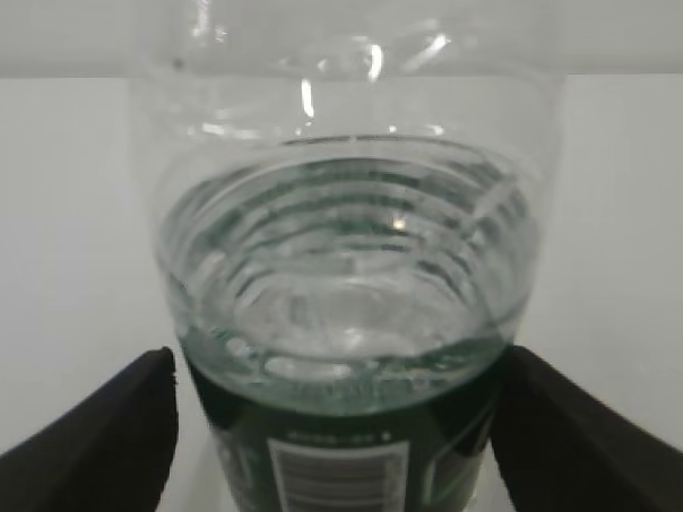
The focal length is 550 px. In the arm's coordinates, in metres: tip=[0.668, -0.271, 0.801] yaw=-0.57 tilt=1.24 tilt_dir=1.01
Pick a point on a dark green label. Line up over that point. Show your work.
Dark green label: pixel (389, 475)
Spot straight below the gripper: (330, 461)
Offset right in the image ≈ 0.008 m
Offset up in the image ≈ -0.033 m
Image right, in the arm's axes = (cos(yaw), sin(yaw)) = (cos(-0.57), sin(-0.57)) = (0.842, -0.540)
Image up, in the arm's axes = (-sin(yaw), cos(yaw)) = (0.540, 0.842)
Move = offset right × image right + offset up × image up = 0.008 × (0.842, -0.540) + (-0.033) × (0.540, 0.842) = (-0.011, -0.032) m
Target = tip + move = (0.668, -0.271) + (-0.011, -0.032) = (0.657, -0.303) m
Distance to move = √((-0.011)² + (-0.032)²) = 0.034 m
Lined up before moving (within 0.02 m)? 0.034 ≥ 0.02, so no
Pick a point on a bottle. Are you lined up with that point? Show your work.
Bottle: pixel (346, 157)
Spot straight below the gripper: (330, 461)
Offset right in the image ≈ 0.010 m
Offset up in the image ≈ 0.168 m
Image right, in the arm's axes = (cos(yaw), sin(yaw)) = (cos(-0.57), sin(-0.57)) = (0.842, -0.540)
Image up, in the arm's axes = (-sin(yaw), cos(yaw)) = (0.540, 0.842)
Move = offset right × image right + offset up × image up = 0.010 × (0.842, -0.540) + 0.168 × (0.540, 0.842) = (0.099, 0.136) m
Target = tip + move = (0.668, -0.271) + (0.099, 0.136) = (0.767, -0.135) m
Distance to move = √(0.099² + 0.136²) = 0.168 m
Lined up (within 0.02 m)? 0.168 ≥ 0.02, so no
